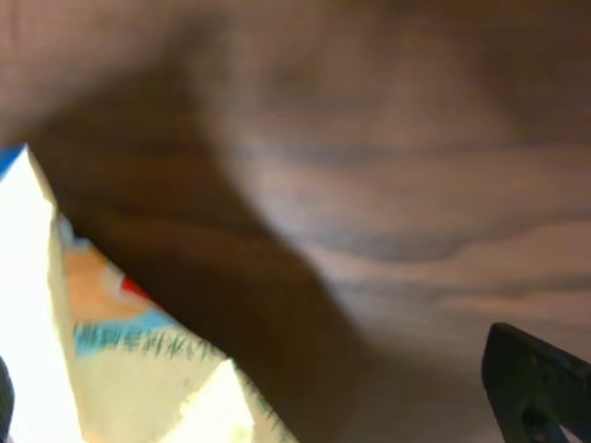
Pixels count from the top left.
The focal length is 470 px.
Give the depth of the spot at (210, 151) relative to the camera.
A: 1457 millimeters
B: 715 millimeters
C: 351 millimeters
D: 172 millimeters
D
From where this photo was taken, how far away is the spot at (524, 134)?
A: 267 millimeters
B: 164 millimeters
B
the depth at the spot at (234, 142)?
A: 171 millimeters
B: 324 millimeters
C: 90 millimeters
A
